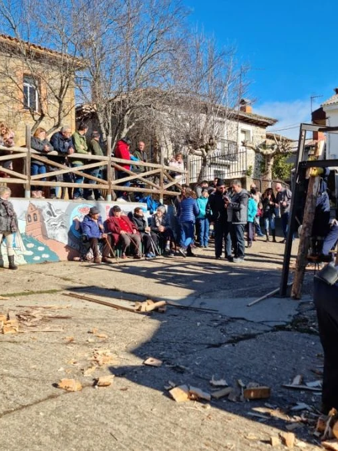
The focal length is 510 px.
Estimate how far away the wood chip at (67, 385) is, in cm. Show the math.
Edges: (56, 385), (82, 385)
Real size ≈ 20.7 cm
Apparent size = 82 − 56 = 26 px
Distance from the camera = focal length × real size ÷ apparent size = 510 × 20.7 ÷ 26 = 406.0 cm
